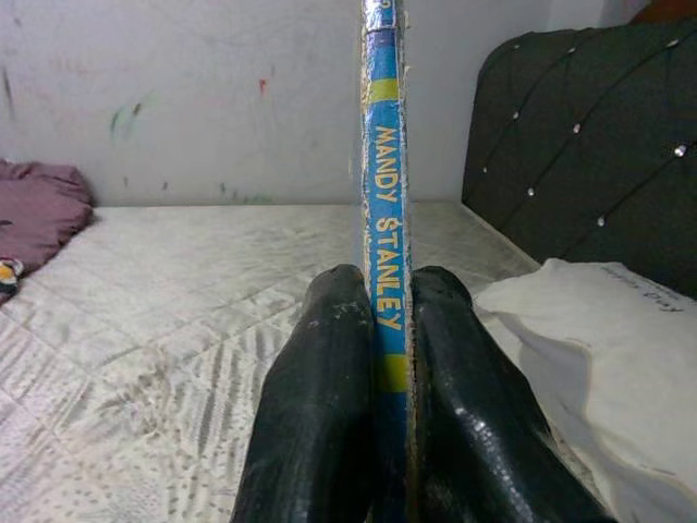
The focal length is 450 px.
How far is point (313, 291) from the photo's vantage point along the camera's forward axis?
0.289 feet

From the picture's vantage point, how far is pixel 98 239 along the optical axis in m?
1.162

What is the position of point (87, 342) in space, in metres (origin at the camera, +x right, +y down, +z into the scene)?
(-0.458, 0.142, 0.770)

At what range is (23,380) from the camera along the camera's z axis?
680 millimetres

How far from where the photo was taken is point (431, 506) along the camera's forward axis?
63mm

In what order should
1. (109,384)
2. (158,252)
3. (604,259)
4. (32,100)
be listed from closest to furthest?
(109,384), (604,259), (158,252), (32,100)

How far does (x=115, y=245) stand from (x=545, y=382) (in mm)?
1033

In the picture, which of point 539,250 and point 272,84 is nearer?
point 539,250

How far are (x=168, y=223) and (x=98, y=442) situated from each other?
80.1 centimetres

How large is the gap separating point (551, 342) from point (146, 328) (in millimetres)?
688

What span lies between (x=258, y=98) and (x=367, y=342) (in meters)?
1.408

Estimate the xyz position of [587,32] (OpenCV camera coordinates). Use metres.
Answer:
(0.545, -0.526, 1.009)

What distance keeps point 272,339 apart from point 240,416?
0.188m

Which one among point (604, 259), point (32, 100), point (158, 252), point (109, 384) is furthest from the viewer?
point (32, 100)

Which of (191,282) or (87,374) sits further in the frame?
(191,282)

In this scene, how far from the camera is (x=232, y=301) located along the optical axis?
2.985 ft

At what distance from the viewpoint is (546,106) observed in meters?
1.070

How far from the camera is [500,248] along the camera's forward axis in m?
1.194

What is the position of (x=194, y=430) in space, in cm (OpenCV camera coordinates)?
(-21.3, 23.1, 60.4)

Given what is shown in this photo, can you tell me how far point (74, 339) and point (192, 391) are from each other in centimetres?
27.2

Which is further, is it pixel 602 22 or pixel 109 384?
pixel 602 22

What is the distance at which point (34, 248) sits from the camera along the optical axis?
1039 millimetres

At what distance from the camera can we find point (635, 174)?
829 millimetres
